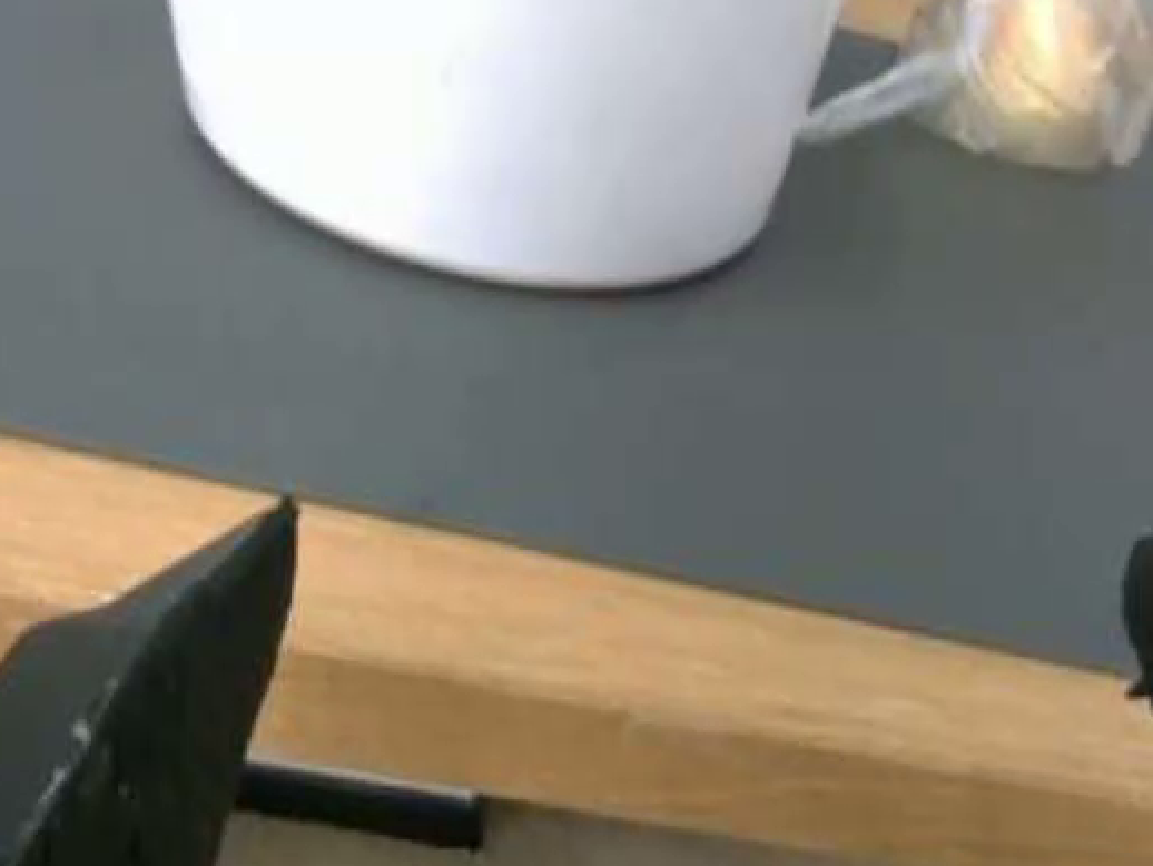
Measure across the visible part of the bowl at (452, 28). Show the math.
Physical size ≈ 18.5 cm
Endpoints: (172, 28), (833, 28)
Size in the image = 833 - 172 = 661 px
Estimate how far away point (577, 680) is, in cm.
21.0
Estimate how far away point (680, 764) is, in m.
0.214
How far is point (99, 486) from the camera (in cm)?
21.7
